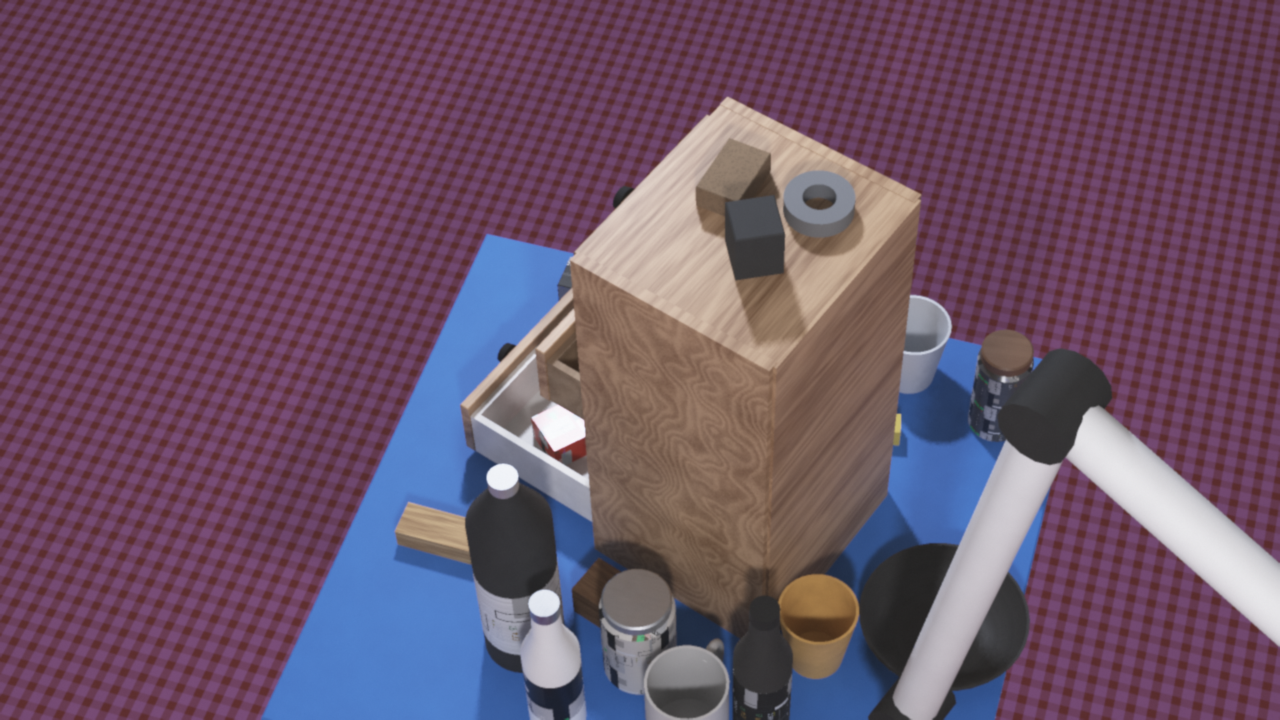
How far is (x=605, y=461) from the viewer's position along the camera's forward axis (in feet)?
7.287

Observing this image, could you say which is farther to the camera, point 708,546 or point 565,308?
point 565,308

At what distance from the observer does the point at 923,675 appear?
6.355 feet

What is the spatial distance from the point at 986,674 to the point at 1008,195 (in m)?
1.677

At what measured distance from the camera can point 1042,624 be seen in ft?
10.690

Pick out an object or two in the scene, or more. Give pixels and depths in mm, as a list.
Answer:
- block (433, 532): 2372 mm
- mug (688, 684): 2240 mm

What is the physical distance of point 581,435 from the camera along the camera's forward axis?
241.5 cm

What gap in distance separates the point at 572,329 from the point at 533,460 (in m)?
0.224

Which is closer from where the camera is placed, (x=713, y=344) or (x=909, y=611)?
(x=713, y=344)

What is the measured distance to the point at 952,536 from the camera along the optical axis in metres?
2.382

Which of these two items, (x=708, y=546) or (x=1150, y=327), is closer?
(x=708, y=546)

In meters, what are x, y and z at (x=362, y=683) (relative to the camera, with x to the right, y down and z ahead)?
(-0.297, 0.347, 2.291)

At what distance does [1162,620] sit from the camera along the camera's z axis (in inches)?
128.21

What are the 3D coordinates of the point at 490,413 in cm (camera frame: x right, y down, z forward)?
(-16.9, 6.1, 242.1)

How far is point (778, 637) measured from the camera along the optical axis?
2098 millimetres

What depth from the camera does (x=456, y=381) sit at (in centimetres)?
253.1

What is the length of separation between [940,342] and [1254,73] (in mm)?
1739

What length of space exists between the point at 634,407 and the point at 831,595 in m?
0.330
